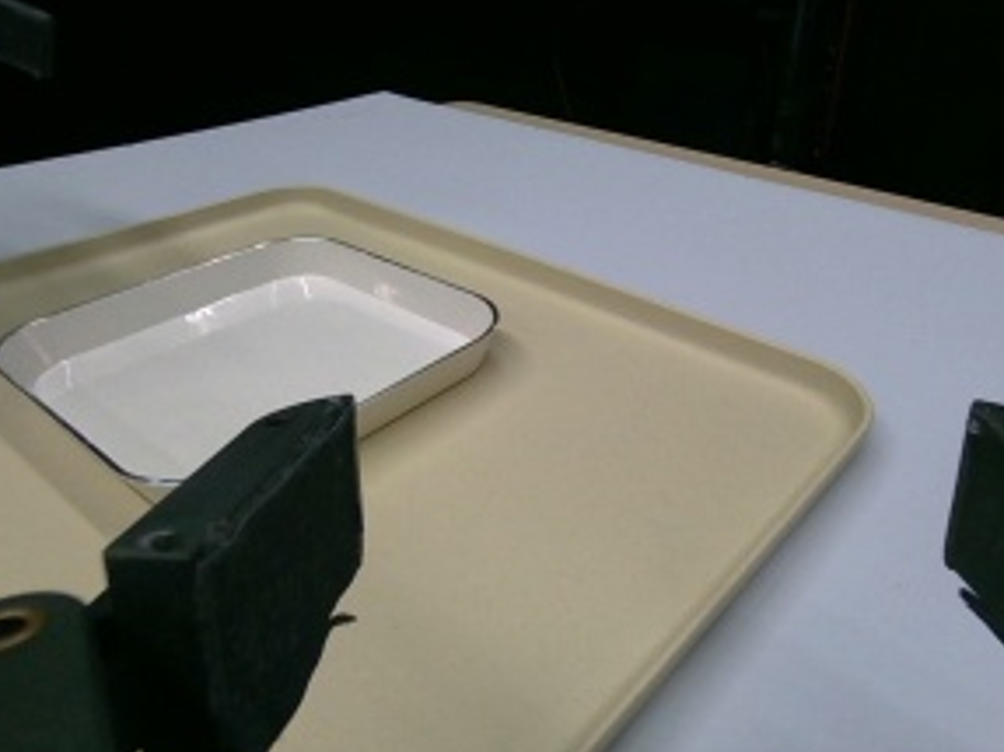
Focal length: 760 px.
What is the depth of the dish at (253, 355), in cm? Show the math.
True size ≈ 17.2 cm
Edge pixels: (48, 411), (473, 293)
Apparent size = √((473 − 48)² + (411 − 293)²) = 441 px
Depth = focal length × true size ÷ apparent size = 760 × 17.2 ÷ 441 = 29.6 cm
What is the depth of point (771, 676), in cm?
19.9
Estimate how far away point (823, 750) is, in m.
0.181
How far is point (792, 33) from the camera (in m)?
1.616
